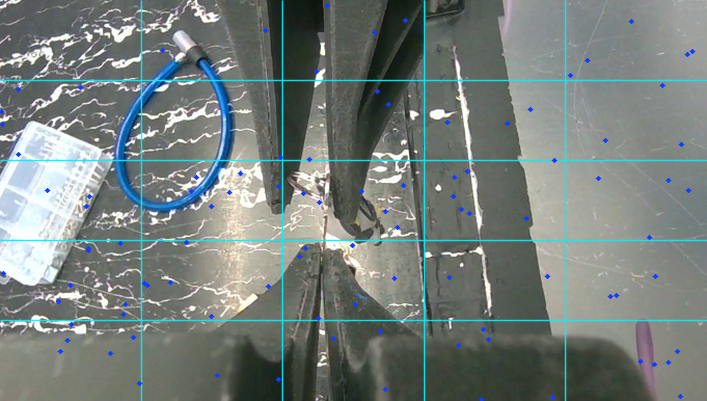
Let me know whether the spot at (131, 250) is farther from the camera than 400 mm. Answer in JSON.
{"answer": true}
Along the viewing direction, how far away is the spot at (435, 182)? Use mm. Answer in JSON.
{"answer_mm": 525}
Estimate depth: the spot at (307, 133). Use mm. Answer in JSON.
{"answer_mm": 568}
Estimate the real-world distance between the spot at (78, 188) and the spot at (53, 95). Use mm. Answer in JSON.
{"answer_mm": 196}
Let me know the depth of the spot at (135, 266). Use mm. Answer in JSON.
{"answer_mm": 572}
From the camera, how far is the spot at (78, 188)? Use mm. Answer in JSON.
{"answer_mm": 584}
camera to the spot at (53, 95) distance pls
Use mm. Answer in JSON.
{"answer_mm": 669}
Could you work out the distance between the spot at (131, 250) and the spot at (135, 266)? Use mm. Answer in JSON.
{"answer_mm": 23}
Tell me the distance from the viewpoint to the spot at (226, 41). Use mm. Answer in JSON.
{"answer_mm": 627}
